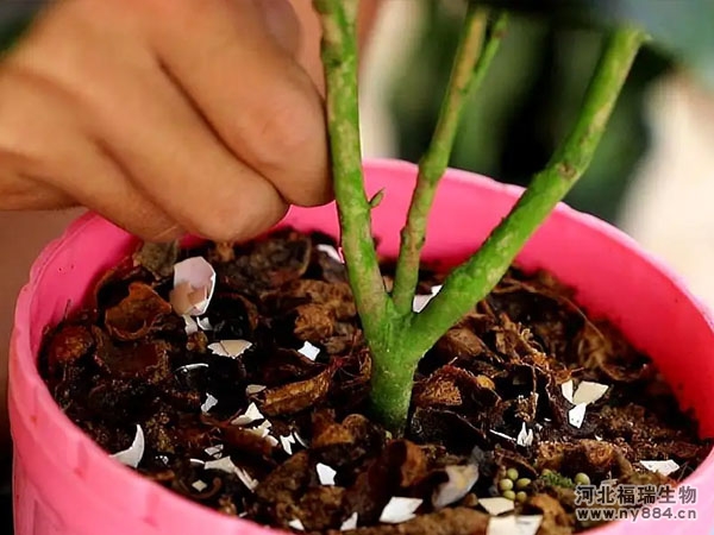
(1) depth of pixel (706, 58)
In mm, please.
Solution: 281 millimetres
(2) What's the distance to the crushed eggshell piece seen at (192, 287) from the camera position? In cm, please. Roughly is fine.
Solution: 45 centimetres
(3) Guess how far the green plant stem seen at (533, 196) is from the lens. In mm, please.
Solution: 357 millimetres
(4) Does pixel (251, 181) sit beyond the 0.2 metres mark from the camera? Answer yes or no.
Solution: yes
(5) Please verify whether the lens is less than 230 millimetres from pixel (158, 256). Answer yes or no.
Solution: no
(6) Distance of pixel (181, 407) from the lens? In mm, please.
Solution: 403 millimetres
